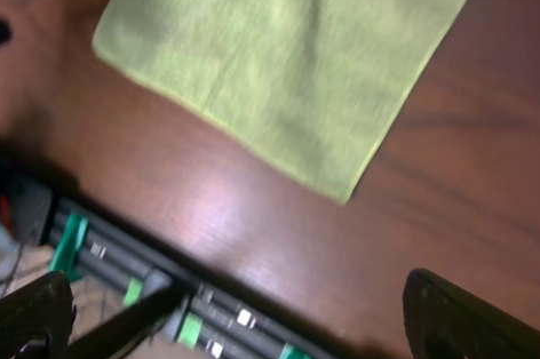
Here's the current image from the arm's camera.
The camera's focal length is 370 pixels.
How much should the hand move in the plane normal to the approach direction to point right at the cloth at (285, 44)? 4.2cm right, 3.4cm up
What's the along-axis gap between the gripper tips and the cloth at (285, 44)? 24.6cm
